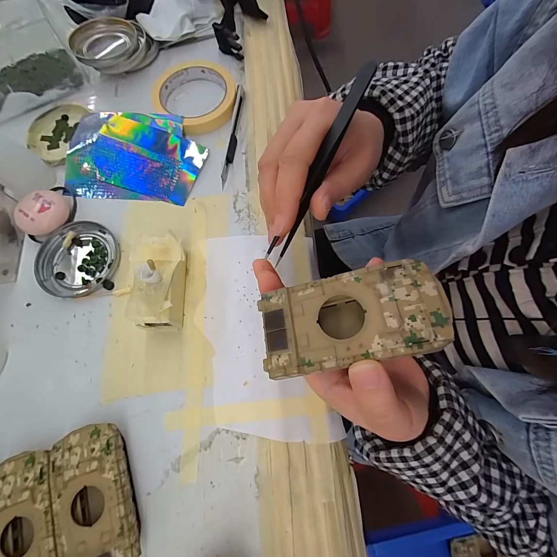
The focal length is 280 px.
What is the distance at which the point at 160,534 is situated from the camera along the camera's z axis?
21.6 centimetres

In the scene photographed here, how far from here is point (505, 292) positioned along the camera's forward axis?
0.200 m

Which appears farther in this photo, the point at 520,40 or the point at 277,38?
the point at 277,38

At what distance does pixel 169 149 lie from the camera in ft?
1.028

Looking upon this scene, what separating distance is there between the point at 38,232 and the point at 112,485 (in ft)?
0.801

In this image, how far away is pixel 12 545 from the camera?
20.2 centimetres

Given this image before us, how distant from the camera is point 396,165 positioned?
0.255 metres

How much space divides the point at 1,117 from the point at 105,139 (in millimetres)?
149

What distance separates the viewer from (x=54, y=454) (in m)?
0.216

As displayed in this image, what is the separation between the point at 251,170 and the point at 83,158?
18.8 centimetres

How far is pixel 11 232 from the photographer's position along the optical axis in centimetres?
28.7

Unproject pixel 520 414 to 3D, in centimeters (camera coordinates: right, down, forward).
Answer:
(14.6, 8.2, 17.0)

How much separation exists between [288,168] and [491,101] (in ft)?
0.541

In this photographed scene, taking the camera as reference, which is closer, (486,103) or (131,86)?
(486,103)

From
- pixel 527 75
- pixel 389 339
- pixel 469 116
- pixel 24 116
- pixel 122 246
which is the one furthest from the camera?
pixel 24 116

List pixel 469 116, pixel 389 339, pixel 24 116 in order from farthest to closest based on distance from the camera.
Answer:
pixel 24 116
pixel 469 116
pixel 389 339

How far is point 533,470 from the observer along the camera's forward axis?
17.7 centimetres

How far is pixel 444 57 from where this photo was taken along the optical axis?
305mm

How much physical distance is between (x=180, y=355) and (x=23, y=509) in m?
0.146

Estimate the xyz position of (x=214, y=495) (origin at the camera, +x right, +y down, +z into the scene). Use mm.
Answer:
(-51, 171, 223)

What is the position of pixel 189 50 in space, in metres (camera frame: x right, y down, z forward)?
(-0.120, -0.308, 0.383)

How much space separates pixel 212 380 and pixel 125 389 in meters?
0.077
